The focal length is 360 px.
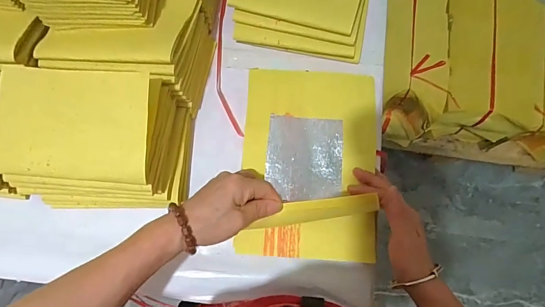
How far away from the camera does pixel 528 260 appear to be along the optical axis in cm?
130.5

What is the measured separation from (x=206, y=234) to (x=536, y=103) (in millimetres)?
1226

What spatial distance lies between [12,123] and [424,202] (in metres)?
1.33

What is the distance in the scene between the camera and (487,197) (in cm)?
132.7

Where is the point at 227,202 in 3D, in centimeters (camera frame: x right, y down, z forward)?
(-4.2, 4.6, 33.1)

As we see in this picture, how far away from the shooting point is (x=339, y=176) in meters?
0.42

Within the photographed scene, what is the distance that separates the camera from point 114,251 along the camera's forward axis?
1.025 ft

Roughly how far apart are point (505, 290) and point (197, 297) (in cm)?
129.7

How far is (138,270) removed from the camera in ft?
0.98

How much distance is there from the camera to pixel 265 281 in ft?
1.35

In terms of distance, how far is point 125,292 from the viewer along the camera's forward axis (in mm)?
297

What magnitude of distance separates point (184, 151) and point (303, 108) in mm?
155

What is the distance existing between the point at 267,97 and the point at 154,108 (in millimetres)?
144

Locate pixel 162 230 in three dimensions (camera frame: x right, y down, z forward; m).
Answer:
(-0.098, 0.069, 0.316)

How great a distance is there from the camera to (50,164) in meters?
0.35

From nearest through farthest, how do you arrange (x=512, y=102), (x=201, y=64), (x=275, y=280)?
(x=275, y=280), (x=201, y=64), (x=512, y=102)

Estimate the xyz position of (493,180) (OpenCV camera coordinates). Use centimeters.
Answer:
(82.4, 9.9, 132.6)

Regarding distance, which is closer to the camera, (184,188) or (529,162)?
(184,188)

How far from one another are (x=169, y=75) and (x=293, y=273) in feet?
0.85

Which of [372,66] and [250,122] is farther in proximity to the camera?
[372,66]

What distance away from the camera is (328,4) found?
0.45m

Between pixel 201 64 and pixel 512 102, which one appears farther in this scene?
pixel 512 102

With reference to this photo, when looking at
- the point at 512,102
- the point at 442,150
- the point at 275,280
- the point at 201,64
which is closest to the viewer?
the point at 275,280
